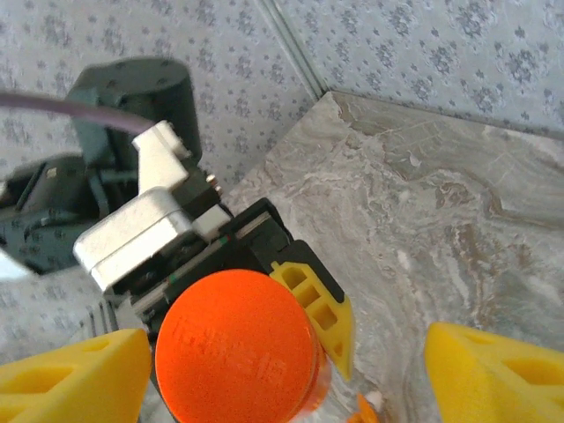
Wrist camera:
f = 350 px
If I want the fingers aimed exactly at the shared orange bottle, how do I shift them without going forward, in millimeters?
left by 13, then down by 10

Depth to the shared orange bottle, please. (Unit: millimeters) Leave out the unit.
101

